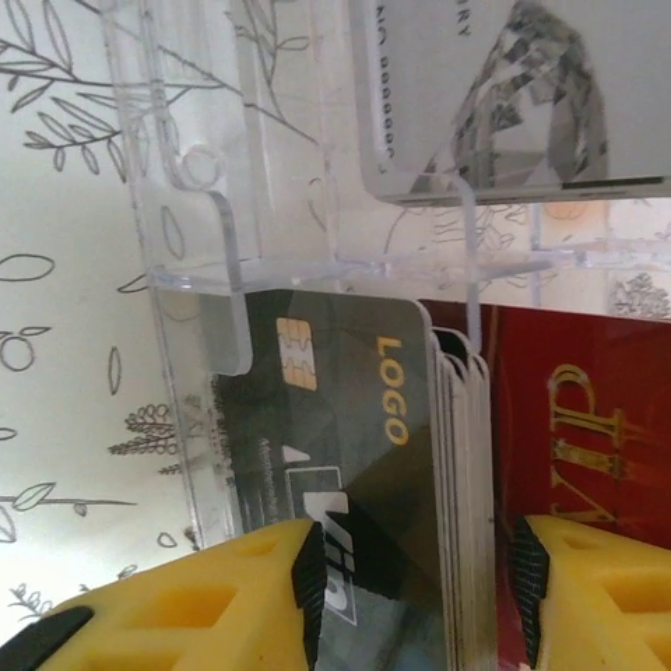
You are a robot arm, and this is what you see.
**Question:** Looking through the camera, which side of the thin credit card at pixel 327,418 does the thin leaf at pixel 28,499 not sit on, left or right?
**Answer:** right

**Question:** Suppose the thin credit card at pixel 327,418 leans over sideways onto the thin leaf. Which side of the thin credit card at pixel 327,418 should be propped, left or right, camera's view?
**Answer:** left

